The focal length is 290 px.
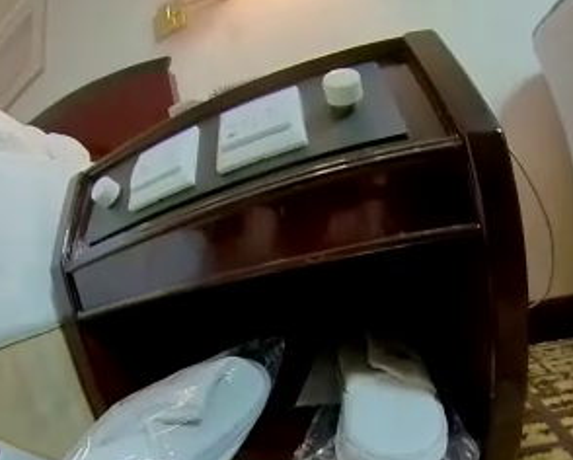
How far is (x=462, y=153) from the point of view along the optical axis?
0.710 feet

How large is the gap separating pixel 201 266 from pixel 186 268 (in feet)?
0.058

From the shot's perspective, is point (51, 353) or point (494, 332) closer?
point (494, 332)

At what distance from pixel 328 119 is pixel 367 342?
0.262 metres

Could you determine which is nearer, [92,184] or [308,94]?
[308,94]

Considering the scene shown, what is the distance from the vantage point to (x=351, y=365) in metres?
0.305

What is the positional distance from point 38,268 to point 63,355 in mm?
131

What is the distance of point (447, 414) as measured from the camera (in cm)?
20.8

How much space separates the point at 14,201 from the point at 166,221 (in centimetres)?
26.7

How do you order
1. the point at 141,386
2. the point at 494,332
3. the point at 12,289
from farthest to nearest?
the point at 141,386 > the point at 12,289 > the point at 494,332

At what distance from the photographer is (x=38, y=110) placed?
108.5cm

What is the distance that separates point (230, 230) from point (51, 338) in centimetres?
30.7

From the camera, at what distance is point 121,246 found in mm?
296

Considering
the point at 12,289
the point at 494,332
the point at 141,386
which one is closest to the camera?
the point at 494,332

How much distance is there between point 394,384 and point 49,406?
16.89 inches

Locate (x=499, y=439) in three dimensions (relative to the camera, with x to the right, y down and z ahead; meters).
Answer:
(0.193, 0.163, 0.181)

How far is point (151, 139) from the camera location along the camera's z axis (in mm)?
367

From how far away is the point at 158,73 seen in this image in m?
0.902

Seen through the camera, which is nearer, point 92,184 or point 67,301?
point 67,301

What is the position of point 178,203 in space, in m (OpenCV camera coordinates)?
(-0.107, -0.030, 0.294)

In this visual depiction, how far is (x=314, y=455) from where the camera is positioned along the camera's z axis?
0.177m

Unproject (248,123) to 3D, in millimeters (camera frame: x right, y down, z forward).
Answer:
(-35, -102, 290)

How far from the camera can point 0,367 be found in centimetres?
23.4
